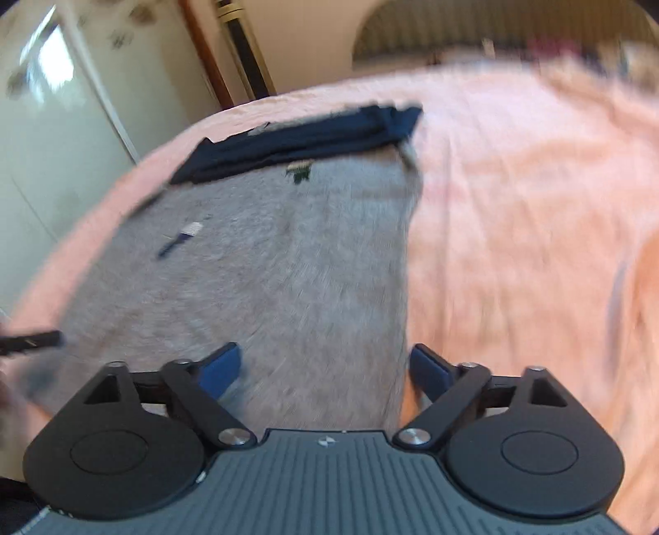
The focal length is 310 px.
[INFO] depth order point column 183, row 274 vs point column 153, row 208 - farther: point column 153, row 208
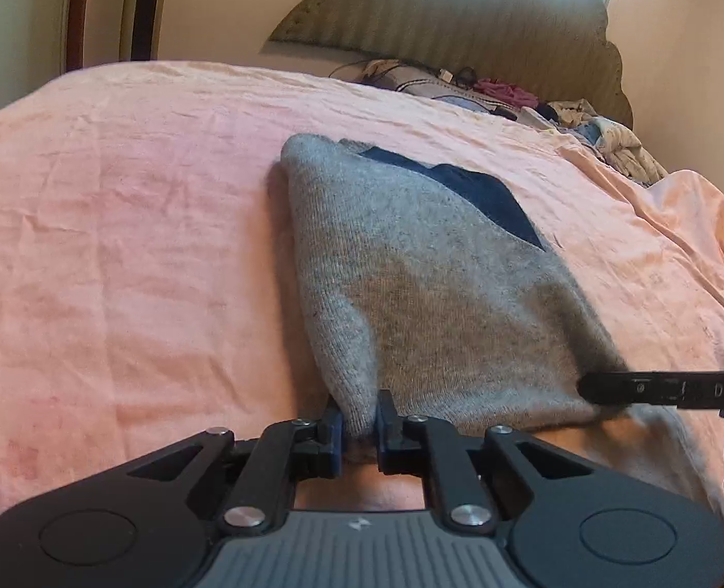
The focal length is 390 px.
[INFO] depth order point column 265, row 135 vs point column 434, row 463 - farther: point column 265, row 135
